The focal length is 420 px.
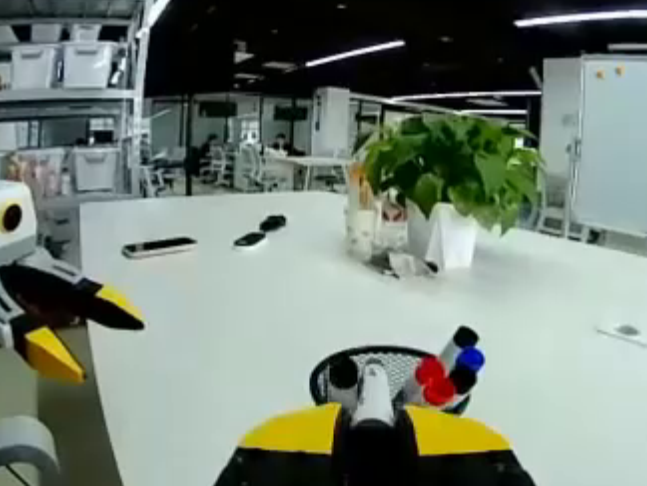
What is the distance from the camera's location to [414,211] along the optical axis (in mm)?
826

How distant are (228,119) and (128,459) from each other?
6.055 meters

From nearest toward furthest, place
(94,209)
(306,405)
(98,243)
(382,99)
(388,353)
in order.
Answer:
(388,353) < (306,405) < (98,243) < (94,209) < (382,99)

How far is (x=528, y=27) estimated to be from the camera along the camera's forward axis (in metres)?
3.885

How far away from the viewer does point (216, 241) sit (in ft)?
3.225

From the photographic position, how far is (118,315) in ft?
1.076

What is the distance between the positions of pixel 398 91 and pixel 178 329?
542.2 cm

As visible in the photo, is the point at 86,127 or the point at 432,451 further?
the point at 86,127

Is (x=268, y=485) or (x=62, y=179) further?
(x=62, y=179)

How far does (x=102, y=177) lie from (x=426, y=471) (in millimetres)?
2476

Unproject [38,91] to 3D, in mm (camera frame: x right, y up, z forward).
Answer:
(-1505, 755, 1723)

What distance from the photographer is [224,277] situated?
717 mm

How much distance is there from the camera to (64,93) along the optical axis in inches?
70.85

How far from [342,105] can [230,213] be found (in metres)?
4.581

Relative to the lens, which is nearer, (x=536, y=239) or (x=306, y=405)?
(x=306, y=405)

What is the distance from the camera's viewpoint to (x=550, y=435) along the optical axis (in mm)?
294

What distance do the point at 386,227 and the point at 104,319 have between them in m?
0.636

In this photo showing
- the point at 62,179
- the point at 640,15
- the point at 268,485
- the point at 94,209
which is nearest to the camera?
the point at 268,485

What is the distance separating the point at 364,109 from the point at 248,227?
4.868 m

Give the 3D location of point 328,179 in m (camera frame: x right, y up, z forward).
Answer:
(0.071, 0.919, 6.032)

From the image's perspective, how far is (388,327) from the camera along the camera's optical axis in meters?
0.533

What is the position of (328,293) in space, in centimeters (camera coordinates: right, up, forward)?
(0.8, -7.8, 65.8)

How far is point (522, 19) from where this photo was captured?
372.5 cm
